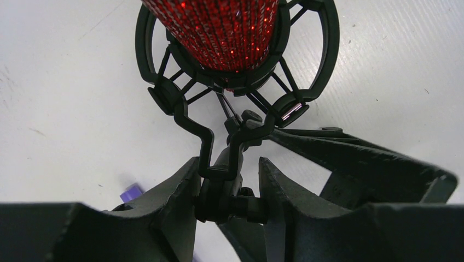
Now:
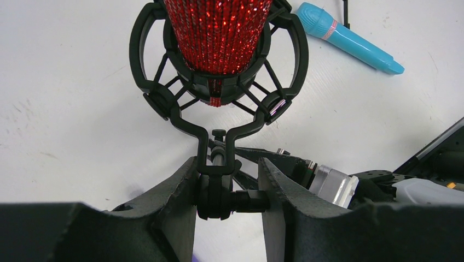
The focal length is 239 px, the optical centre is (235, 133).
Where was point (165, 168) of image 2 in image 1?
[159, 160]
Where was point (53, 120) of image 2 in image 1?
[35, 93]
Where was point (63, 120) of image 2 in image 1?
[44, 93]
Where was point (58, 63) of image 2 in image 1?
[27, 19]
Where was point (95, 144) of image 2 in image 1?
[80, 124]
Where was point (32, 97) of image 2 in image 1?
[9, 63]
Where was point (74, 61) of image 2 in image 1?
[44, 15]
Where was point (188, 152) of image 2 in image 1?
[186, 142]
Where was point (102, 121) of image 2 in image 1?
[84, 96]
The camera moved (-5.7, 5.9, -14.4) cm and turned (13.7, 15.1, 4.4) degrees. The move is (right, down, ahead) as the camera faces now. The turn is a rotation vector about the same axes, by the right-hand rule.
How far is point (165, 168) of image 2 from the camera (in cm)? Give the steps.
Match in image 1: (159, 160)
Lens distortion: small
With the camera's turn undone = (159, 160) rotated by (-13.7, -15.1, -4.4) degrees = (78, 239)
Shift in x = 78 - 165 = -87 px
Pixels from centre = 78 - 235 = -157 px
Depth = (focal length × move right - pixels from centre × move ahead) / shift = (239 × (-5.7) - (-157) × (-14.4)) / (-87) = (-1362.3 - 2260.8) / (-87) = -3623.1 / (-87) = 41.6 cm
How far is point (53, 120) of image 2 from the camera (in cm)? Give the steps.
Match in image 1: (35, 93)
Lens distortion: small
With the camera's turn undone = (35, 93) rotated by (-13.7, -15.1, -4.4) degrees = (-106, 171)
Shift in x = -106 - 53 = -159 px
Pixels from centre = -106 - 235 = -341 px
Depth = (focal length × move right - pixels from centre × move ahead) / shift = (239 × (-5.7) - (-341) × (-14.4)) / (-159) = (-1362.3 - 4910.4) / (-159) = -6272.7 / (-159) = 39.5 cm
